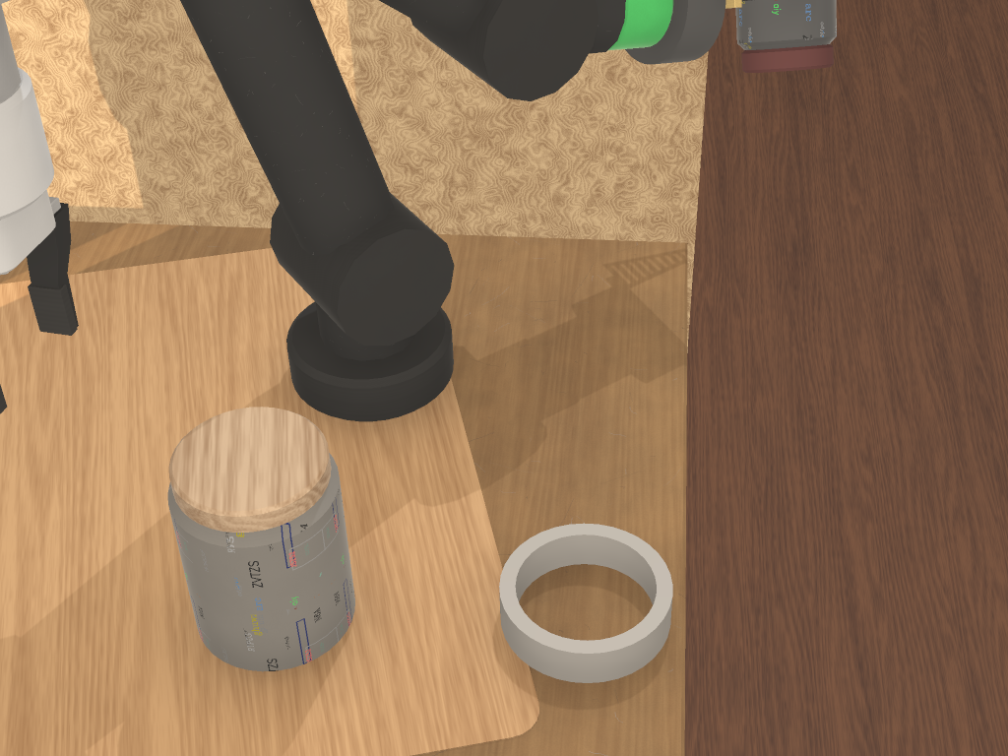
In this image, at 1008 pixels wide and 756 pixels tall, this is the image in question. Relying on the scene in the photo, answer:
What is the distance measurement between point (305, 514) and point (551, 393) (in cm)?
26.7

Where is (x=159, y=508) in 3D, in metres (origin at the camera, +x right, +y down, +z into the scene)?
(-0.205, 0.078, 0.908)

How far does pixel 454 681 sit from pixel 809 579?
3.376 ft

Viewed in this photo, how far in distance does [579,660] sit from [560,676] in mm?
19

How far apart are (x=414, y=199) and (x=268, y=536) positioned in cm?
55.8

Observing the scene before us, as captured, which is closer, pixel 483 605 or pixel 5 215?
pixel 5 215

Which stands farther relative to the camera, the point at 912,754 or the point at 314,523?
the point at 912,754

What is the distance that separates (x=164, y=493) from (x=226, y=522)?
193mm

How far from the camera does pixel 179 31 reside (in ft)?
3.850

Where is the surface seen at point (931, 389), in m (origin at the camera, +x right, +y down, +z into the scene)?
(0.563, 0.015, 2.006)

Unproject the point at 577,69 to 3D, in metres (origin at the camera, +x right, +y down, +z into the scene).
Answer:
(0.044, -0.185, 0.911)

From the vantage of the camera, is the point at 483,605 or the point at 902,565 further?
the point at 902,565

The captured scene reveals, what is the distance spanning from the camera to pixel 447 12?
854mm

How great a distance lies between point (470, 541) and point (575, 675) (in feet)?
0.387

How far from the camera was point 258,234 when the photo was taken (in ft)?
3.691

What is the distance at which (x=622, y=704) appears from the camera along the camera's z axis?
0.791 m

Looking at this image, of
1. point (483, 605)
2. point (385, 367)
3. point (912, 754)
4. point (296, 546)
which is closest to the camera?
point (296, 546)

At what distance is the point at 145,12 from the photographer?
1166 mm

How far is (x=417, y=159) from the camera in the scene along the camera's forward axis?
1.228 metres

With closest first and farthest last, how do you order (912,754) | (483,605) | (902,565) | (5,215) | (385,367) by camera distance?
(5,215)
(483,605)
(385,367)
(912,754)
(902,565)

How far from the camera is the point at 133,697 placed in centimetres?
80.1

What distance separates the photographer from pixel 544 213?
1250 mm

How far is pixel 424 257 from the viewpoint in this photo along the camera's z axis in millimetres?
909
